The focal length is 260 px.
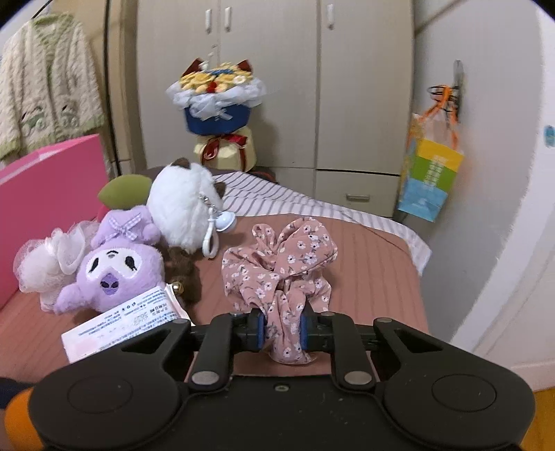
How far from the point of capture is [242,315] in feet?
0.33

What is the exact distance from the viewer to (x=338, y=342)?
0.07 meters

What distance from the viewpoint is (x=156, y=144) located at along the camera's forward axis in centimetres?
91.1

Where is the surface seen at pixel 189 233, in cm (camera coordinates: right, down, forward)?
(-7.5, -1.0, 20.5)

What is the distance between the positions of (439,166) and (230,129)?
55.2 cm

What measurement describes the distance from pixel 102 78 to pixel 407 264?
1374 millimetres

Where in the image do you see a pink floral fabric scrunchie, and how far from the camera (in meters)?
(278, 267), 0.138 meters

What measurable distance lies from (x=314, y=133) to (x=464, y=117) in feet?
1.78

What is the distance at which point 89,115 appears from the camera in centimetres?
79.3

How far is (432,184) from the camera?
1.657 feet

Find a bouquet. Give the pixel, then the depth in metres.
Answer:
(215,101), 0.582 metres

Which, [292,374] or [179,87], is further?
[179,87]

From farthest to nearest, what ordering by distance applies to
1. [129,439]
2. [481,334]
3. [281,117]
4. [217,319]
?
[281,117] > [481,334] > [217,319] > [129,439]

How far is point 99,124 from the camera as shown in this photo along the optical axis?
2.789 ft

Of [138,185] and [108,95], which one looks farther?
[108,95]

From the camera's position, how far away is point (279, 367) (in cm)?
13.9

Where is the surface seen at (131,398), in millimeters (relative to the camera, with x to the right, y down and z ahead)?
(-33, 34, 43)

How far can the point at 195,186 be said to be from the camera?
0.21 m

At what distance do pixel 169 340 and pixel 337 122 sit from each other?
3.055ft

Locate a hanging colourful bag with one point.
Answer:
(430, 173)
